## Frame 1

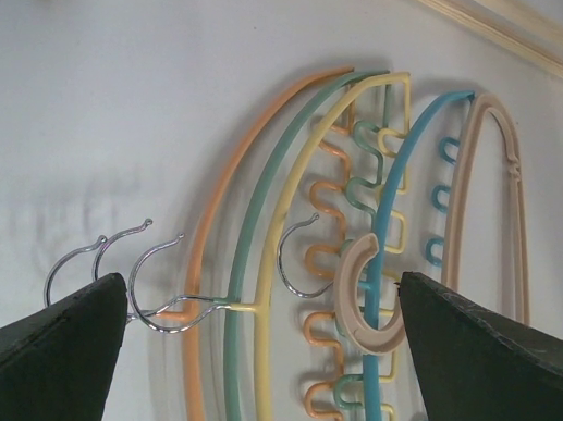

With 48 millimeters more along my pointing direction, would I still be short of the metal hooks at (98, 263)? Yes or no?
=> Yes
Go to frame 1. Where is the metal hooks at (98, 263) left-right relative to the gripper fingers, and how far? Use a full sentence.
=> Taken left-right from the claw, the metal hooks at (98, 263) is located 96 millimeters left.
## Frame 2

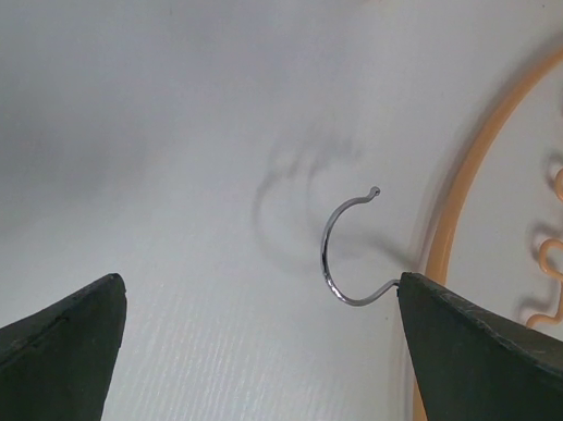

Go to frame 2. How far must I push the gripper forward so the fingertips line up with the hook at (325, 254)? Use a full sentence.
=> Looking down the gripper's axis, the fingertips are behind the hook at (325, 254) by 55 millimeters.
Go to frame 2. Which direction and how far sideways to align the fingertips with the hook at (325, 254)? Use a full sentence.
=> Laterally, the hook at (325, 254) lies away from the gripper tips by 31 millimeters right.
